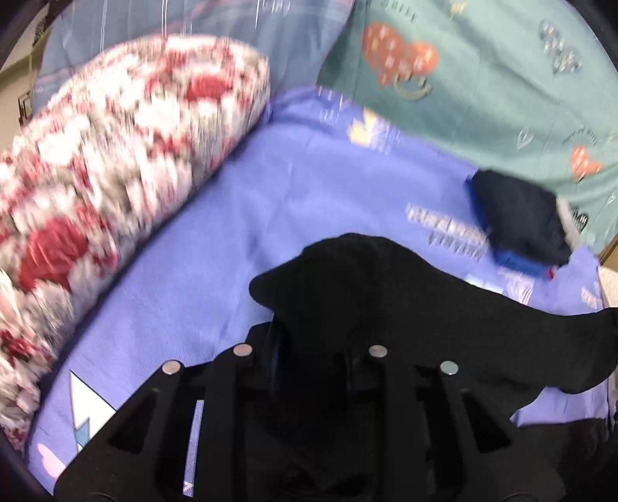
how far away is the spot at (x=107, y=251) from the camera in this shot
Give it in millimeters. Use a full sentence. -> Looking through the camera, the spot at (x=107, y=251) is about 153 mm away.
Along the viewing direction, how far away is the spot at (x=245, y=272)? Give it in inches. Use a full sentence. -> In camera coordinates, the spot at (x=245, y=272) has a depth of 8.4 in.
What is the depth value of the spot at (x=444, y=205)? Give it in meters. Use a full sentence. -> The estimated depth of the spot at (x=444, y=205) from the camera is 0.319 m.
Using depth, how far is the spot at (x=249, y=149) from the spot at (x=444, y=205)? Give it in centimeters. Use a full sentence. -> The spot at (x=249, y=149) and the spot at (x=444, y=205) are 31.1 cm apart.
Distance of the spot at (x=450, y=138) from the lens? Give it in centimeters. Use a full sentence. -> The estimated depth of the spot at (x=450, y=138) from the camera is 39.4 cm.
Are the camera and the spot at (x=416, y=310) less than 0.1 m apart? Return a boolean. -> False
